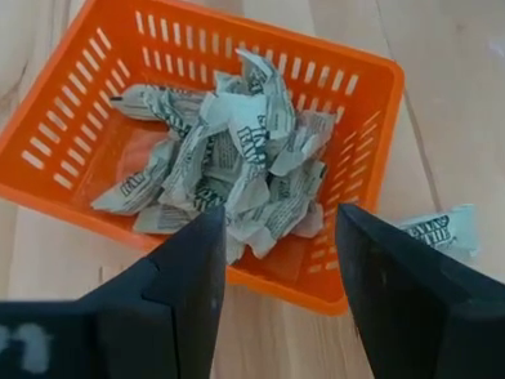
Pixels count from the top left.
* **fingertip-to-orange bin near [143, 38] lateral offset:** 2.6 inches left
* **the orange bin near [143, 38] forward distance from tips along the approach axis:** 5.2 inches
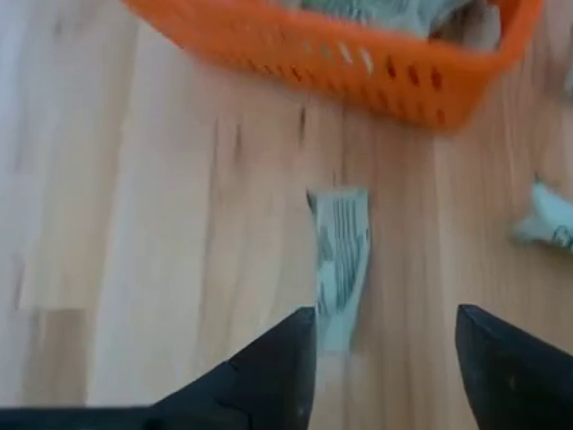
* **fingertip-to-orange bin near [415, 79] lateral offset:** 0.3 inches right
* **the orange bin near [415, 79] forward distance from tips along the approach axis:** 1.3 inches
